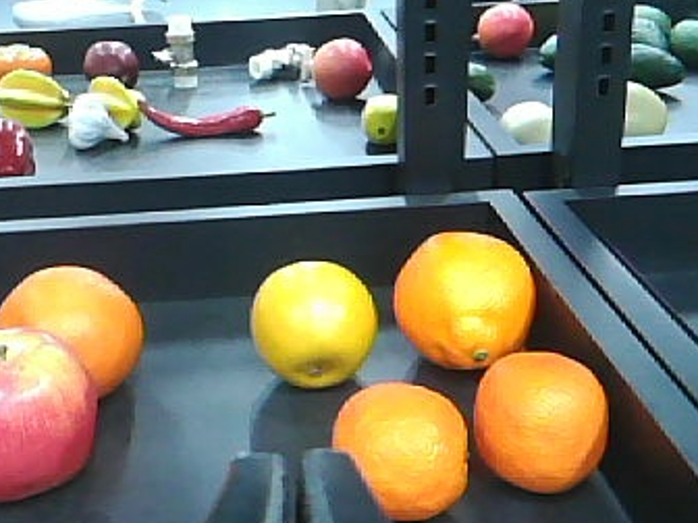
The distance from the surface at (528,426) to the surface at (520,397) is 1.6 cm.
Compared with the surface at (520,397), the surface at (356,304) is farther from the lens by 11.0 cm.
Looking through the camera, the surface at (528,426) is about 55.4 cm away.
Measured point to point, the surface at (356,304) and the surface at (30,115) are 73.4 cm apart.
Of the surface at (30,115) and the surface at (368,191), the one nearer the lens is the surface at (368,191).
